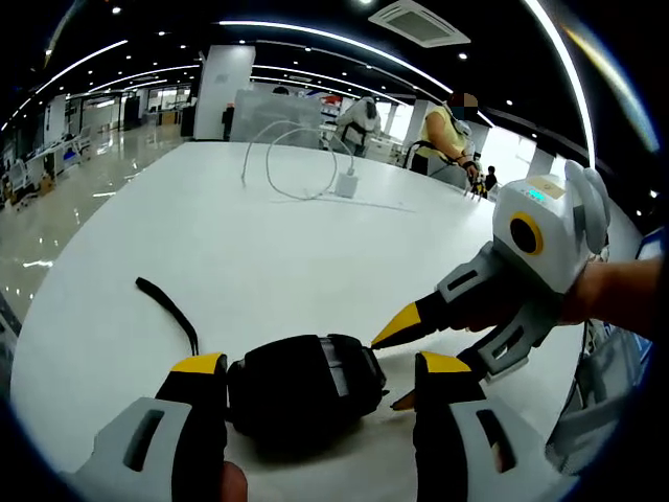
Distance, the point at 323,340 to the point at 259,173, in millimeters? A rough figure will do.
544
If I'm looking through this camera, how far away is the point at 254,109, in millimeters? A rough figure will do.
887
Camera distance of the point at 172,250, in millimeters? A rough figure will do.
245
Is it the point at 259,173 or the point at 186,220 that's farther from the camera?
point at 259,173
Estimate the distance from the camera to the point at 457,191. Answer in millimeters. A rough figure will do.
1179
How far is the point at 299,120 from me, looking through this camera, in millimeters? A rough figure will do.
1008
